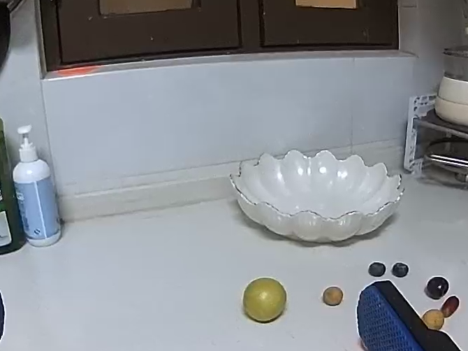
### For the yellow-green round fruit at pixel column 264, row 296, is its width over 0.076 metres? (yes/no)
no

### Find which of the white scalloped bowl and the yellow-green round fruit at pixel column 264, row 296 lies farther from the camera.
The more distant is the white scalloped bowl.

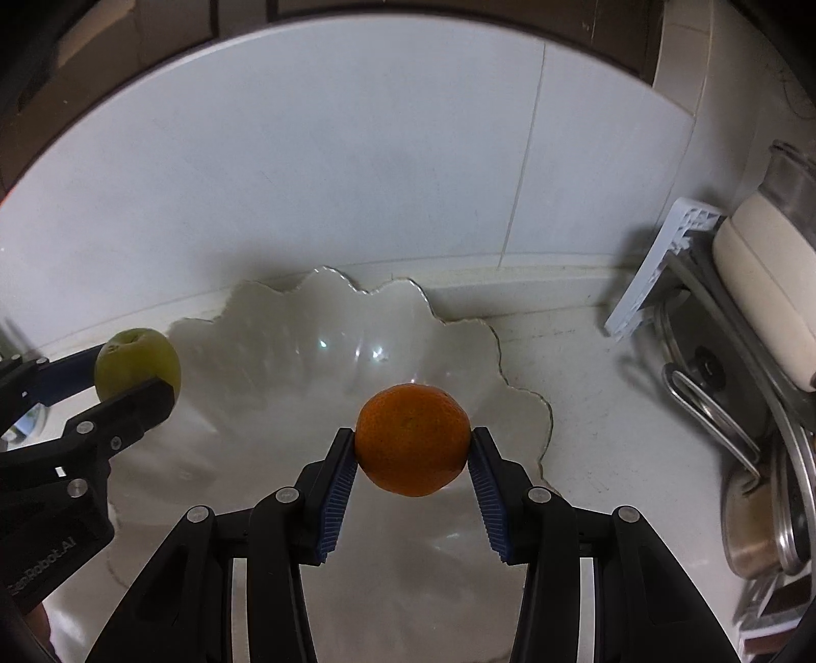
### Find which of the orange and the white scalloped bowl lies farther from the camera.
The more distant is the white scalloped bowl.

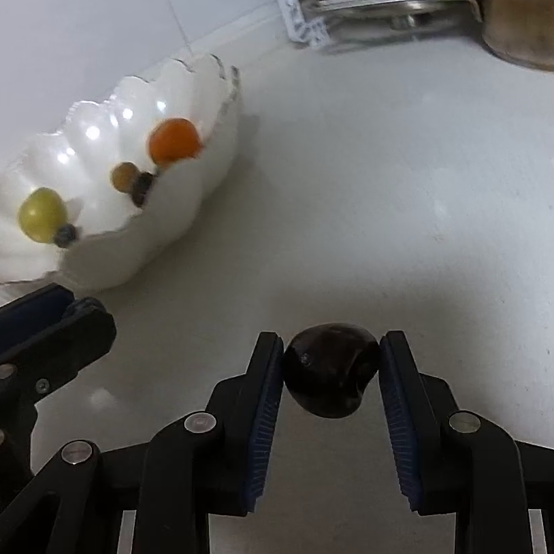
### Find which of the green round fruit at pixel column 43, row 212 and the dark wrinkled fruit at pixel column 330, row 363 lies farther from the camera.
The more distant is the green round fruit.

